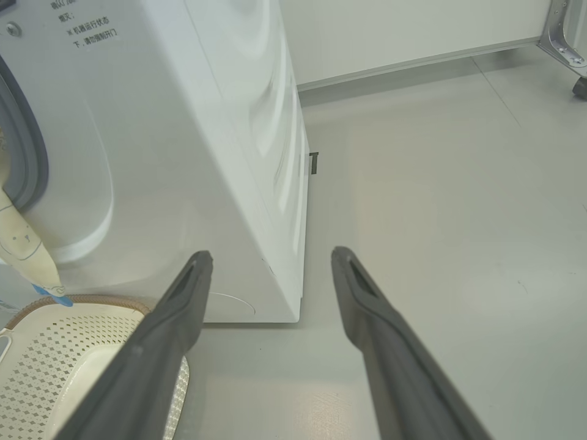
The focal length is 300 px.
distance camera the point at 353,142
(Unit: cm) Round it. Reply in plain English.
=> The point at 353,142 is at a depth of 75 cm.
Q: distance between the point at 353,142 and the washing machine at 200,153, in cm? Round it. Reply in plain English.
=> The distance from the point at 353,142 to the washing machine at 200,153 is 59 cm.
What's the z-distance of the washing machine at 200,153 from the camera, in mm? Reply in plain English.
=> The distance between the lens and the washing machine at 200,153 is 219 mm.
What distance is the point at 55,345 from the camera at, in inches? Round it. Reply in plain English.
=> The distance from the camera to the point at 55,345 is 19 in.
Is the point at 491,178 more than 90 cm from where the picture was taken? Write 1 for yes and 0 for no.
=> 0
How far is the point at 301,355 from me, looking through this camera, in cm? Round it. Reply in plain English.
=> The point at 301,355 is at a depth of 44 cm.
